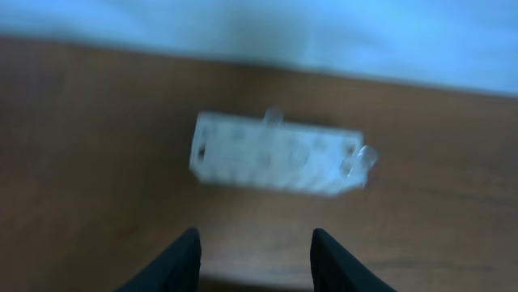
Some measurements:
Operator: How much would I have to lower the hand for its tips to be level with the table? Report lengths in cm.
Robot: 24.7
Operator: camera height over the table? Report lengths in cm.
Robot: 35.0
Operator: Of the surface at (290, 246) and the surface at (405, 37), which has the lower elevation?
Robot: surface at (290, 246)
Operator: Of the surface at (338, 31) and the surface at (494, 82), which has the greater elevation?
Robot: surface at (338, 31)
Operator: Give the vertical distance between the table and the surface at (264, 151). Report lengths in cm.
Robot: 8.8
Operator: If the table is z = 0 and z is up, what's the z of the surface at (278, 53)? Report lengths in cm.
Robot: 2.6
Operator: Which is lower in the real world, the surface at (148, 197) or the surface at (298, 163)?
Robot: surface at (148, 197)
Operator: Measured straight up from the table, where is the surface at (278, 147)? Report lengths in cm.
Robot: 8.8
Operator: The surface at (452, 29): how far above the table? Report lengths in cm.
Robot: 11.0
